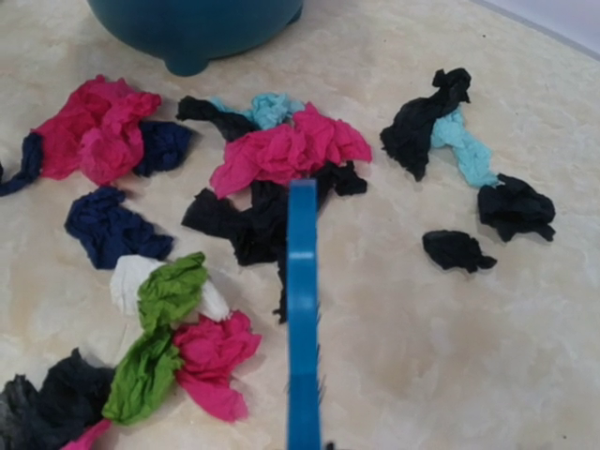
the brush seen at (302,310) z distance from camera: 0.12 meters
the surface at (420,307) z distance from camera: 0.30 meters
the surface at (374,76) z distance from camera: 0.40 meters
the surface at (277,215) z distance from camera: 0.30 meters
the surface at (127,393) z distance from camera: 0.24 meters
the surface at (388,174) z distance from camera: 0.35 meters
